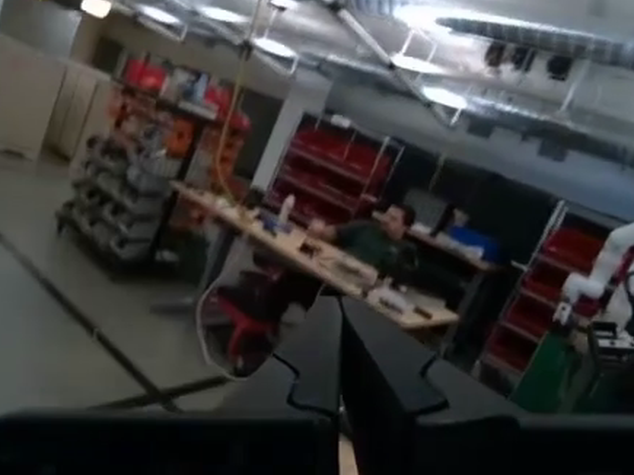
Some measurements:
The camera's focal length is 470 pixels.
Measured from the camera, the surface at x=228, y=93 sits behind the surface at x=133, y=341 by 0.74 meters.
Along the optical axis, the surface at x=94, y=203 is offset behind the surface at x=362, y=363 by 3.66 meters.
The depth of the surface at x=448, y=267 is 5.09 meters.
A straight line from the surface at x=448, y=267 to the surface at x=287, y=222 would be 2.28 meters long.
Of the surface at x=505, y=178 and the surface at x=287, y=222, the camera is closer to the surface at x=287, y=222.
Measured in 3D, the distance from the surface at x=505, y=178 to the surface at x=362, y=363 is 5.41 meters.
